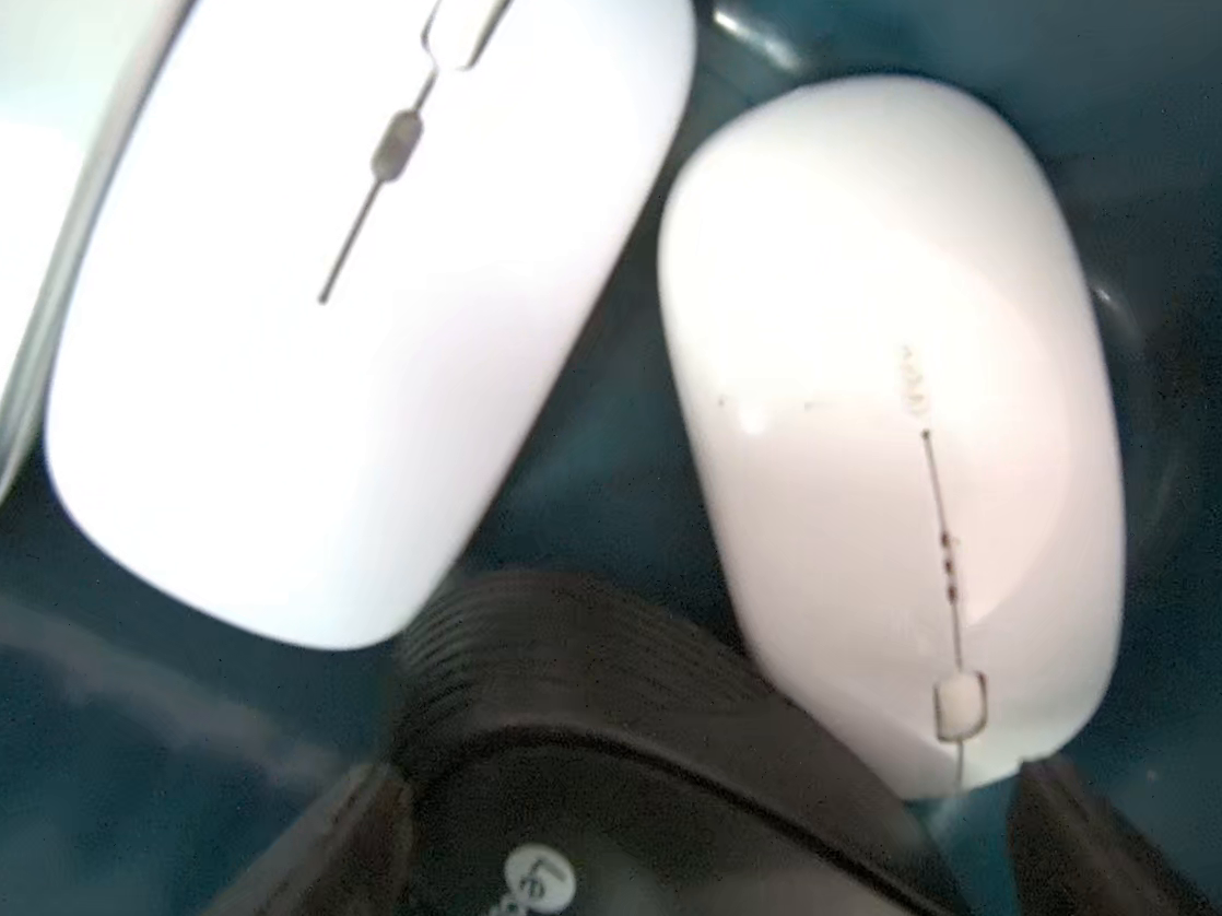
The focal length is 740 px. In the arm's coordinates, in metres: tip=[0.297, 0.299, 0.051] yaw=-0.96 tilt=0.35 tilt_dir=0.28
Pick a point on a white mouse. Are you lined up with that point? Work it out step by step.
White mouse: pixel (872, 284)
Spot straight below the gripper: (704, 808)
Error right in the picture ~ 0.022 m
Error up in the picture ~ 0.063 m
Picture right, in the arm's axes = (cos(yaw), sin(yaw)) = (cos(-0.96), sin(-0.96)) = (0.574, -0.819)
Picture up, in the arm's axes = (-sin(yaw), cos(yaw)) = (0.819, 0.574)
Move = error right * picture right + error up * picture up = 0.022 * (0.574, -0.819) + 0.063 * (0.819, 0.574) = (0.064, 0.018) m
Target = tip + move = (0.297, 0.299) + (0.064, 0.018) = (0.361, 0.317) m
Distance to move = sqrt(0.064**2 + 0.018**2) = 0.066 m
Lined up (within 0.02 m)? 0.066 >= 0.02, so no
